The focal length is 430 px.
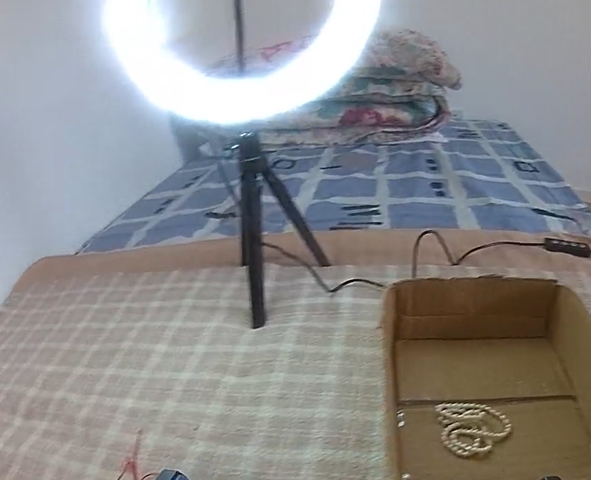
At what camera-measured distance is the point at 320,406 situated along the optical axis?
1.070 ft

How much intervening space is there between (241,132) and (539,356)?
0.366 meters

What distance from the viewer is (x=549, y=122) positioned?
55.65 inches

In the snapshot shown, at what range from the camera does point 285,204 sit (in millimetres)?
486

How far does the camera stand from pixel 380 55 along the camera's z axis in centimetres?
101.4

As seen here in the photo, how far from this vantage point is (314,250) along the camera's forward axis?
525mm

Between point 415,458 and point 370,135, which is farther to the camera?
point 370,135

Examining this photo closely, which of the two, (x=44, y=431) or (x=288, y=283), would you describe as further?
(x=288, y=283)

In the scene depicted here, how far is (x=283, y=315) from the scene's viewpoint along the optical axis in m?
0.450

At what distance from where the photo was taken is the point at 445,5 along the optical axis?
1.337m

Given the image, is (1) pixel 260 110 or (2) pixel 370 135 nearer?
(1) pixel 260 110

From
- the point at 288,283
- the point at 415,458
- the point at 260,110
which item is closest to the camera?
the point at 415,458

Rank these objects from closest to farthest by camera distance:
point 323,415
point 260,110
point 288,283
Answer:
point 323,415 < point 260,110 < point 288,283

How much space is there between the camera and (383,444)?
28.1 centimetres

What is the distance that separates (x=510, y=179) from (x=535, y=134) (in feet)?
2.681

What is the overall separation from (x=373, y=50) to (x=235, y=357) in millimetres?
905

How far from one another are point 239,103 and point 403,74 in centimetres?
74.9

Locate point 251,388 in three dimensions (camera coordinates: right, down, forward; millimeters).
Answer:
(-40, 128, 357)

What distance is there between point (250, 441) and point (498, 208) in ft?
1.900

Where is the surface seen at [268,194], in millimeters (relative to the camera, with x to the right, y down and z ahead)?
(-54, -91, 848)

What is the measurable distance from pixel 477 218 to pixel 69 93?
83.3 cm

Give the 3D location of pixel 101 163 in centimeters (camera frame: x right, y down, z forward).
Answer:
(-44.4, -19.8, 90.8)

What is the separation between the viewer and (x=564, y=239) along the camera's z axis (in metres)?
0.537
